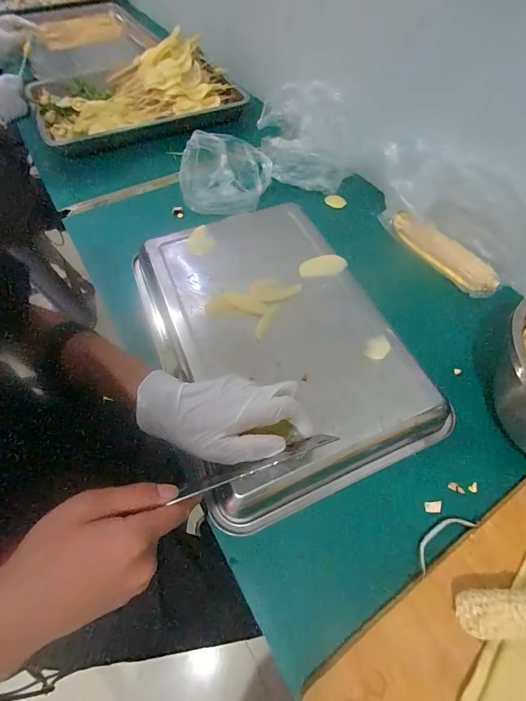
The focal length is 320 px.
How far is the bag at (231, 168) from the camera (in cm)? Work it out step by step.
Edges: (178, 173), (271, 173)
Physical size ~ 18.6 cm
Size in the image = 271 - 178 = 93 px
Depth = focal length * physical size / size in the image = 320 * 18.6 / 93 = 64.0 cm
